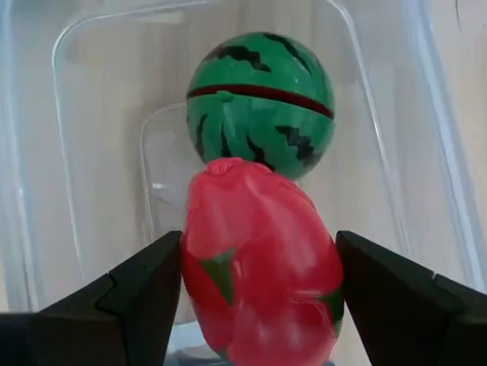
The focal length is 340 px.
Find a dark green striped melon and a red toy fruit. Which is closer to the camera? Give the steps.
Dark green striped melon: at (260, 97), depth ≈ 11.5 cm
Red toy fruit: at (262, 271), depth ≈ 8.7 cm
Compare the depths: 8.7 < 11.5
Closer to the camera: red toy fruit
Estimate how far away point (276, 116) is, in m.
0.12
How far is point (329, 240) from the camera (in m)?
0.10
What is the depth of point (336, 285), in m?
0.09
